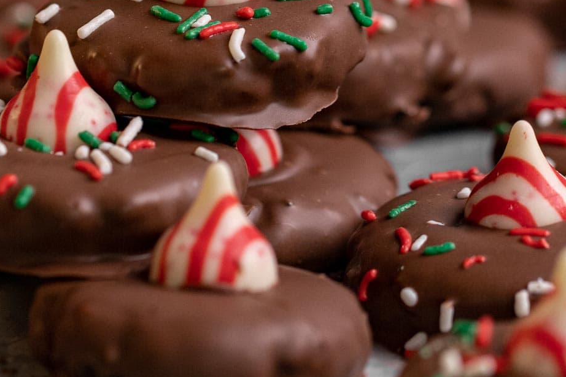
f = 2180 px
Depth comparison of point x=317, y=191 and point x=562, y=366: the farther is point x=317, y=191.
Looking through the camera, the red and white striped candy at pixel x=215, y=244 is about 0.363 m away.
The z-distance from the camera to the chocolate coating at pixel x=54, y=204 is 0.370 m.
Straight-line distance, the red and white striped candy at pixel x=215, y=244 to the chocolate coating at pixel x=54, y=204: 0.029 m.
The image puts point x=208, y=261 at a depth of 0.362 m.
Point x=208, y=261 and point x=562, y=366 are 0.061 m apart.
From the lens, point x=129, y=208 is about 0.372 m away.
